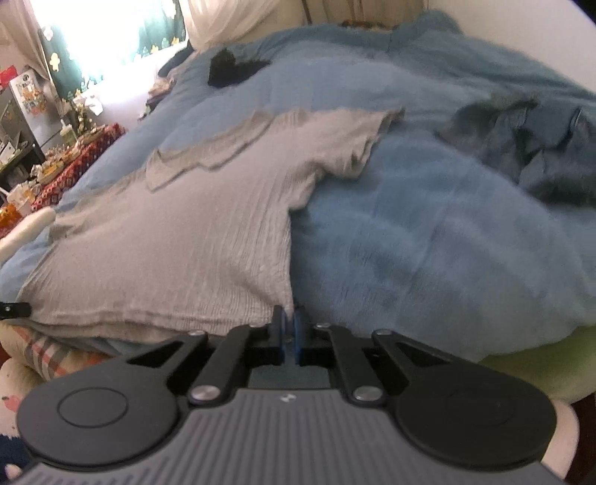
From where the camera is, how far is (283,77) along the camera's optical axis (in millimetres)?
748

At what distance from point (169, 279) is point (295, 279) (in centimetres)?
13.8

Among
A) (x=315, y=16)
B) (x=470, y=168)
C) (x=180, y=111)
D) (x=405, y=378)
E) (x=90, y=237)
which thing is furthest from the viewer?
(x=315, y=16)

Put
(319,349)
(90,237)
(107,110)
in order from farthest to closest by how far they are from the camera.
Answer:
(107,110), (90,237), (319,349)

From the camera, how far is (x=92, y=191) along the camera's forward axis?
0.580 metres

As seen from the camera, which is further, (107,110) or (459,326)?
(107,110)

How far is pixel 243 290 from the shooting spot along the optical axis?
0.231m

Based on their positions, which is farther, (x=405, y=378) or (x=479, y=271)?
(x=479, y=271)

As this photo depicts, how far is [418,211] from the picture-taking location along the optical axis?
0.770ft

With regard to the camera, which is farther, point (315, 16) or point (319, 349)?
point (315, 16)

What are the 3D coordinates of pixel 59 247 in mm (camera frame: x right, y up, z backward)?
(-416, -2, -372)

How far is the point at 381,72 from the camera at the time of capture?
20.97 inches

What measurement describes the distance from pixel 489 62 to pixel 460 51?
197mm

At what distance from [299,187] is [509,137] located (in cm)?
31.3

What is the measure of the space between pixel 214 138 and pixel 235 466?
0.598 m

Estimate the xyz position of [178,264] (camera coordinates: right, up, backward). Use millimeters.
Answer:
(-121, -20, -284)

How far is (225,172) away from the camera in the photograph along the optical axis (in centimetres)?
42.0

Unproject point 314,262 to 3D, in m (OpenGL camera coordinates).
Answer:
(0.021, -0.014, -0.231)

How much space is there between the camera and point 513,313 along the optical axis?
6.12 inches

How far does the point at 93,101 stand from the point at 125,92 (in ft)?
1.732

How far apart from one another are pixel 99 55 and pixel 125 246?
114.18 inches

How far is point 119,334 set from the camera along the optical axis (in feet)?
0.827

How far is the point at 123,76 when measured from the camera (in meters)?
1.993
